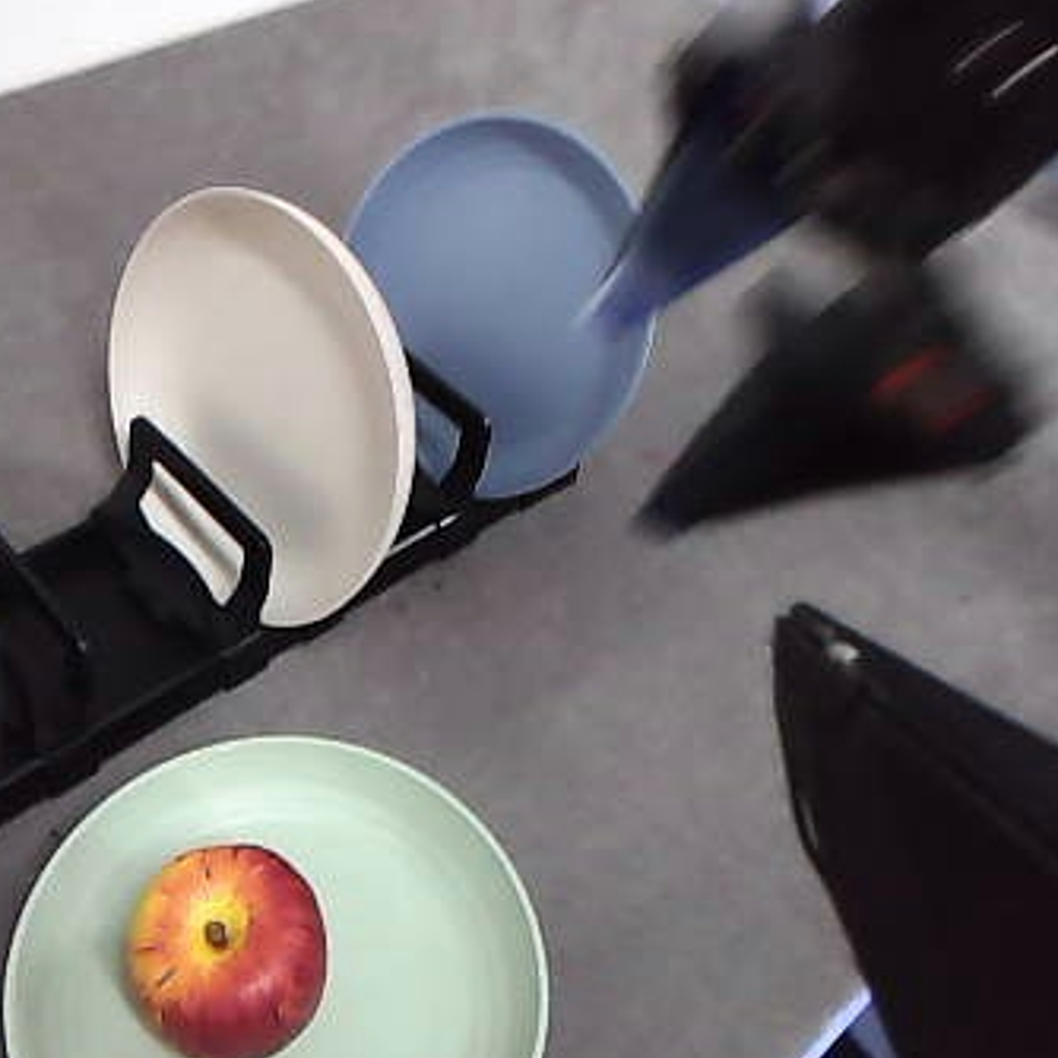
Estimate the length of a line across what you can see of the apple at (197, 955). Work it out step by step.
True size ≈ 6.9 cm
Opposite edges: (128, 955), (324, 955)
Apparent size = 324 − 128 = 196 px
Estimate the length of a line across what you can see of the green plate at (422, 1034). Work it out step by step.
True size ≈ 19.9 cm
Opposite edges: (17, 932), (536, 932)
Apparent size = 536 − 17 = 519 px
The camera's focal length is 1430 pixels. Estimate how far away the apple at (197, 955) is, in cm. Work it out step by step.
Distance from the camera = focal length × true size / apparent size = 1430 × 6.9 / 196 = 50.3 cm
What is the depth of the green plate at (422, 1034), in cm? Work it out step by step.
Distance from the camera = focal length × true size / apparent size = 1430 × 19.9 / 519 = 54.8 cm
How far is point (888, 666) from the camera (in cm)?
11.6
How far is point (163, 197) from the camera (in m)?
0.94
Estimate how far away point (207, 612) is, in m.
0.66
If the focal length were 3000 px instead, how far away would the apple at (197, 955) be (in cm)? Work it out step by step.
Distance from the camera = focal length × true size / apparent size = 3000 × 6.9 / 196 = 105.6 cm
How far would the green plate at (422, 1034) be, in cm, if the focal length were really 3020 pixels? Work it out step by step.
Distance from the camera = focal length × true size / apparent size = 3020 × 19.9 / 519 = 115.8 cm
